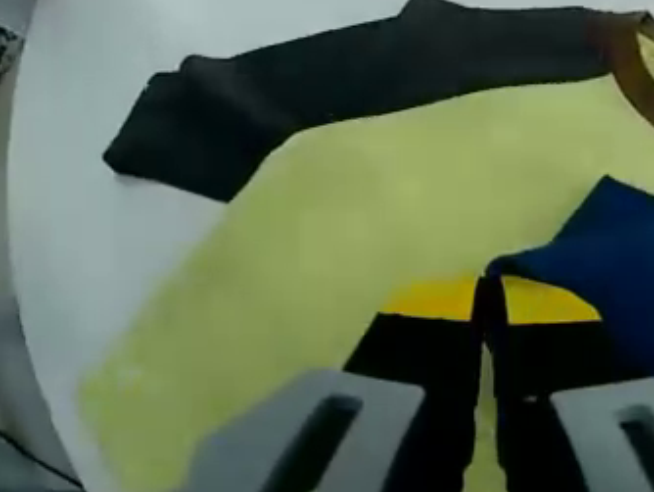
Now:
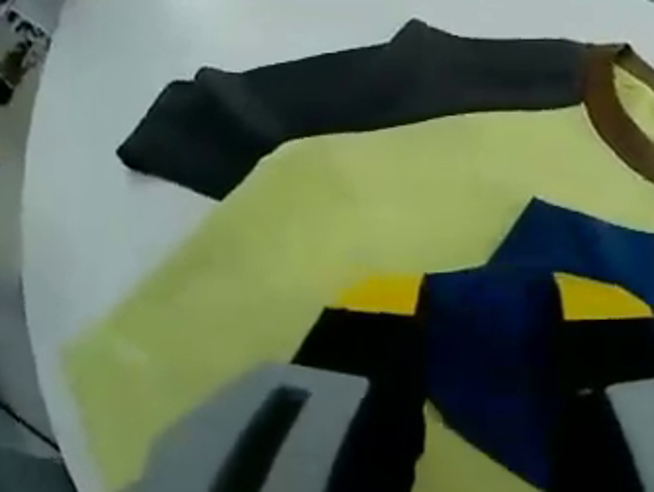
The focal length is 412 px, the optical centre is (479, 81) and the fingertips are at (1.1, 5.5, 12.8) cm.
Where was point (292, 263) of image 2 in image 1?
[320, 266]
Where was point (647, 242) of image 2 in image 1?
out of view
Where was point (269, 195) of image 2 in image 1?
[282, 192]
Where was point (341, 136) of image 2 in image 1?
[355, 122]
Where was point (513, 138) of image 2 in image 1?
[543, 113]
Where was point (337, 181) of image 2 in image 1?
[357, 171]
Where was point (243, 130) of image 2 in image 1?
[242, 122]
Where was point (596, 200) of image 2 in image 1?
[642, 175]
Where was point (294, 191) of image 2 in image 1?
[310, 186]
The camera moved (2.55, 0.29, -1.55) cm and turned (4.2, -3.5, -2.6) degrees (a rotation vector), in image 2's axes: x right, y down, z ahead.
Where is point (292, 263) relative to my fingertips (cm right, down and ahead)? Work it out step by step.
In image 1: (320, 266)
Lens distortion: too large to triangulate
Depth by eye ~ 17.5 cm
Right of the camera ~ -9.3 cm
Down from the camera ~ 9.0 cm
Offset = (right, down, depth) - fingertips = (-9.3, 9.0, 17.5) - (1.1, 5.5, 12.8) = (-10.4, 3.5, 4.7) cm
Between the fingers? no
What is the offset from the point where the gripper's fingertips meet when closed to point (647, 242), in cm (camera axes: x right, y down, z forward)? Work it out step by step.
In image 1: out of view, so can't triangulate
Depth by eye ~ 15.9 cm
Right of the camera ~ 7.3 cm
Down from the camera ~ 7.0 cm
Offset = (right, down, depth) - fingertips = (7.3, 7.0, 15.9) - (1.1, 5.5, 12.8) = (6.2, 1.5, 3.1) cm
Between the fingers? no
